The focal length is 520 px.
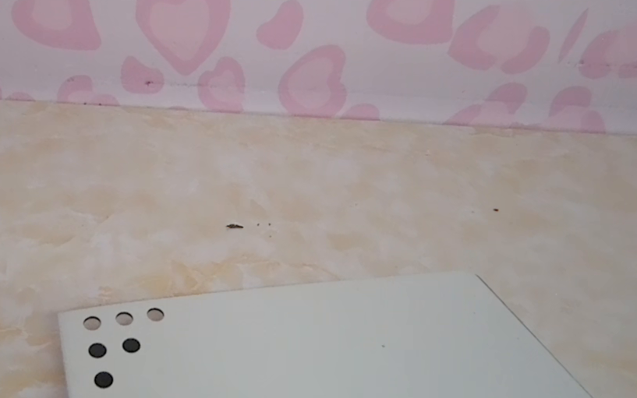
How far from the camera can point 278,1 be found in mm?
436

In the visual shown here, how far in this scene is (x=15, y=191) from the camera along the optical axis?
0.300 m

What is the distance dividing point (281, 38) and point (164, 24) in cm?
9.5

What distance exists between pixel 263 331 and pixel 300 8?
26.8 centimetres

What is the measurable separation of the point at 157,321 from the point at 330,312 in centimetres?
9.2

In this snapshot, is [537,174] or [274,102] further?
[274,102]

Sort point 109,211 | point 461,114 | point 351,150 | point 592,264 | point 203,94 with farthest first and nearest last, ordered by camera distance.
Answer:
point 461,114 > point 203,94 > point 351,150 > point 592,264 > point 109,211

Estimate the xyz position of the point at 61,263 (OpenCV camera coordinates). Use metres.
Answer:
(-0.139, 0.032, 0.263)

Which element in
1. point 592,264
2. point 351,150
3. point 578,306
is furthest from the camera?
point 351,150

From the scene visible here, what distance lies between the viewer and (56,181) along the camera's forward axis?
317 millimetres

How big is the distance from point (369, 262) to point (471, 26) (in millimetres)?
239

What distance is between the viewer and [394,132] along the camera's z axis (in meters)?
0.461

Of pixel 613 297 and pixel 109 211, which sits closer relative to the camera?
pixel 109 211

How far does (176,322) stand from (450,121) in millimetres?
350

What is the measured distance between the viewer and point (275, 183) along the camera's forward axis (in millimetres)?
370

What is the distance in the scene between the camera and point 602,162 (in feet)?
1.588

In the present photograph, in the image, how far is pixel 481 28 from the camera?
1.612 feet

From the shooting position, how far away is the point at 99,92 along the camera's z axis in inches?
17.06

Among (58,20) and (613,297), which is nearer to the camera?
(613,297)

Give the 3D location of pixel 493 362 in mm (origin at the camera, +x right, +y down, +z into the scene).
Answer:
(80, 76, 290)

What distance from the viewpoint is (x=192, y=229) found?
31.3 centimetres

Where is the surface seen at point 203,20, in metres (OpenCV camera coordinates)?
(-0.093, -0.132, 0.428)

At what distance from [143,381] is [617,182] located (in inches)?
14.77
